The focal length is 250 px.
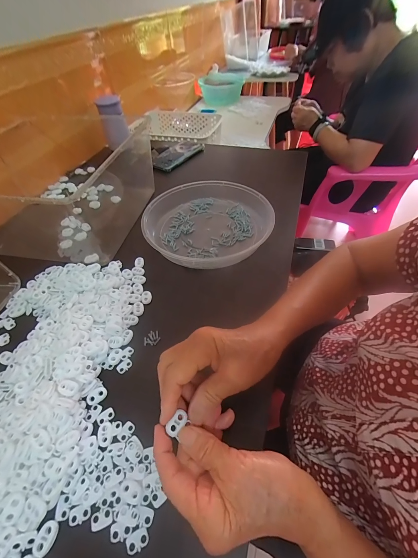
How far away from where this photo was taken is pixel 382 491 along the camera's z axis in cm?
21.3

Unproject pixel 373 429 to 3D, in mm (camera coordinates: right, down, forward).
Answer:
(152, 139, 228)

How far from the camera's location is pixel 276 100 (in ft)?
4.245

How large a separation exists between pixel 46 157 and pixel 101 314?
1.702ft

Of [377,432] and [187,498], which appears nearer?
[187,498]

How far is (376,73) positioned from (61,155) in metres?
0.970

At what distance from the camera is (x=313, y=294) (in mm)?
287

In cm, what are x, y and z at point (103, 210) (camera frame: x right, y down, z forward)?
(-23.5, -15.2, 54.6)

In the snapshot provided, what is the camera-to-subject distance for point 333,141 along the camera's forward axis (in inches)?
33.33

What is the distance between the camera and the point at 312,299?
282mm

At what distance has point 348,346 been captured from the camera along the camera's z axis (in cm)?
36.1

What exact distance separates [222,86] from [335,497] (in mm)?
1714

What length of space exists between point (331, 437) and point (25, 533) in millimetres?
308

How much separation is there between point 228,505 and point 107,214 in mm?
526

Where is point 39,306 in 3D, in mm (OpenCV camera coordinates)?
(-256, 42, 372)

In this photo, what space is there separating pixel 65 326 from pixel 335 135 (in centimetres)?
99.4

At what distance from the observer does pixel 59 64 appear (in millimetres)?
596

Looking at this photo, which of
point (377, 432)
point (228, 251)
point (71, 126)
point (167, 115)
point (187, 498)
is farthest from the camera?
point (167, 115)

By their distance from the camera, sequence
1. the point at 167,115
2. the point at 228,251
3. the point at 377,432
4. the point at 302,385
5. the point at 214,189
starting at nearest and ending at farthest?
the point at 377,432, the point at 302,385, the point at 228,251, the point at 214,189, the point at 167,115

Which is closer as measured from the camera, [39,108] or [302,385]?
[302,385]

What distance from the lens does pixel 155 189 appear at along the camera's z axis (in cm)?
57.1

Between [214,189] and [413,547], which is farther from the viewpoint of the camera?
[214,189]

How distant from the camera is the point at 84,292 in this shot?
1.239ft
